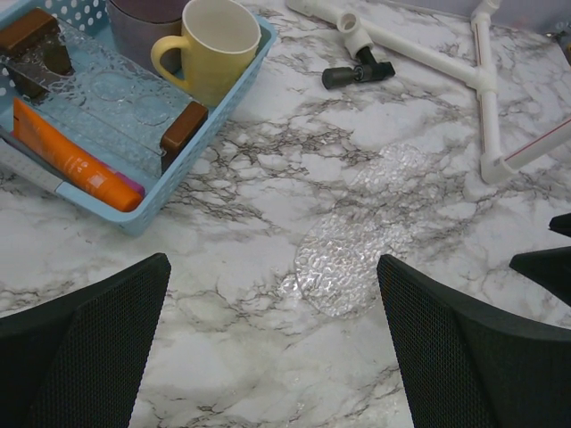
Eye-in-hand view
Question: If the yellow ceramic mug slid into the orange toothpaste tube, which way would the orange toothpaste tube get knocked from the camera's view, right or left?
Answer: left

Question: Moving the yellow ceramic mug only sideways to close the gap with the orange toothpaste tube, does it go right or left?
Answer: left

Question: In photo terms, if a rope tied to the pale blue perforated plastic basket at x=86, y=15 is pulled leftwards, does the pale blue perforated plastic basket at x=86, y=15 move toward the centre or away from the centre?
Answer: away from the centre

